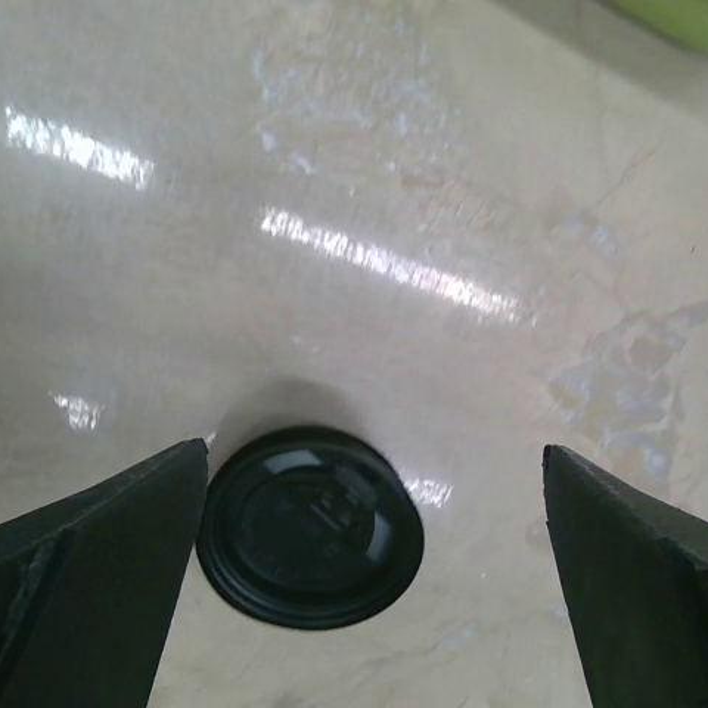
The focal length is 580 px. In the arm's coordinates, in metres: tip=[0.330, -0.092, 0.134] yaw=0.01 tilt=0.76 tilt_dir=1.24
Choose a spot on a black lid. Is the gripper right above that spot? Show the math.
Black lid: at (311, 542)
Going straight down, the gripper lands at: (302, 378)
Error right in the picture ~ 0.000 m
Error up in the picture ~ -0.070 m
Picture right, in the arm's axes = (cos(yaw), sin(yaw)) = (cos(0.01), sin(0.01)) = (1.000, 0.010)
Picture up, in the arm's axes = (-sin(yaw), cos(yaw)) = (-0.010, 1.000)
Move = error right * picture right + error up * picture up = 0.000 * (1.000, 0.010) + (-0.070) * (-0.010, 1.000) = (0.001, -0.070) m
Target = tip + move = (0.330, -0.092) + (0.001, -0.070) = (0.331, -0.162) m
Length of the move = sqrt(0.001**2 + (-0.070)**2) = 0.070 m
Lined up (within 0.02 m)? 0.070 >= 0.02, so no
